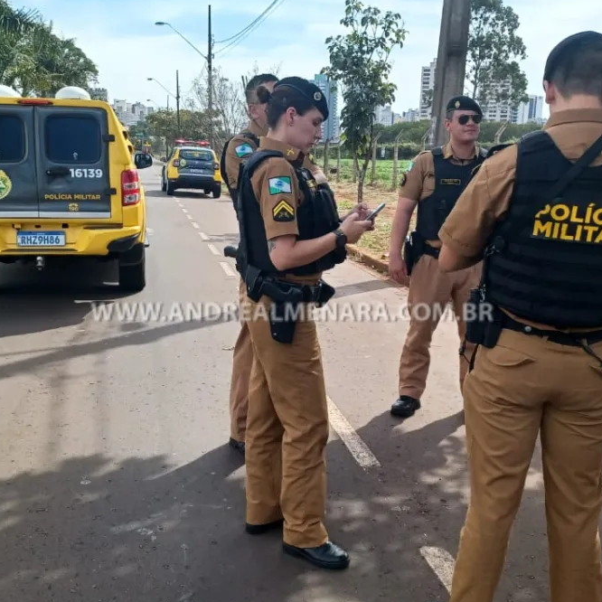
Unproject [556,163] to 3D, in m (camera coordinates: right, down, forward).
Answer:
(0.74, -0.40, 2.04)

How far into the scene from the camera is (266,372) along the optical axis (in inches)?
115

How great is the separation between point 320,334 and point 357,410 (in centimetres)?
194

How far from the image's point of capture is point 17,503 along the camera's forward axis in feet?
11.0

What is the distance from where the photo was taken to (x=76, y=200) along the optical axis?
23.4ft

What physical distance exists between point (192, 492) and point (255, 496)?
503mm

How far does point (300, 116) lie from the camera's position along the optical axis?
279 cm

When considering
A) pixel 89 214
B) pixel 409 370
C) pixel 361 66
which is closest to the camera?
pixel 409 370

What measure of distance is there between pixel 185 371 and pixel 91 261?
449 centimetres

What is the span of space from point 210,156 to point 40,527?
22465 millimetres

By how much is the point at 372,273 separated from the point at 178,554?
7501 millimetres

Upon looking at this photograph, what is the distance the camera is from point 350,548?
3047 millimetres

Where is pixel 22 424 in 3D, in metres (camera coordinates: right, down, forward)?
(-1.72, 0.76, 4.28)

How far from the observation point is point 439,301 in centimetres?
449

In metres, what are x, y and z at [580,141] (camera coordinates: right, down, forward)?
(0.82, -0.47, 2.04)

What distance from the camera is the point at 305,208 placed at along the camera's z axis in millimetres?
2767

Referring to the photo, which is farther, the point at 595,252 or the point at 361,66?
the point at 361,66

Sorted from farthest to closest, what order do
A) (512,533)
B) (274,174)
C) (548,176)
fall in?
1. (512,533)
2. (274,174)
3. (548,176)

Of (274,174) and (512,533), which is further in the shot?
(512,533)

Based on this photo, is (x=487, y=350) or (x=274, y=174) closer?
(x=487, y=350)

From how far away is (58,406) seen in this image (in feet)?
15.1

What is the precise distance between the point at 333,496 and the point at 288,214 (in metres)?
1.58

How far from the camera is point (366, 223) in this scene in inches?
110
